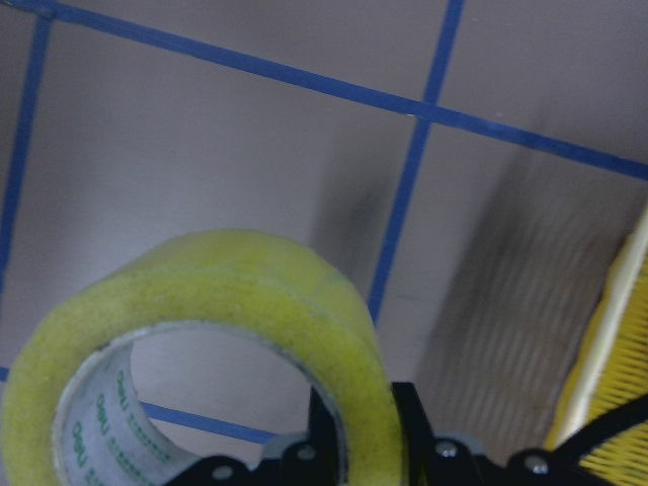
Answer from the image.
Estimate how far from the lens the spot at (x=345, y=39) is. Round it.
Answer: It's about 0.29 meters away.
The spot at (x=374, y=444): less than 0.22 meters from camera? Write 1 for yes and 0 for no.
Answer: 1
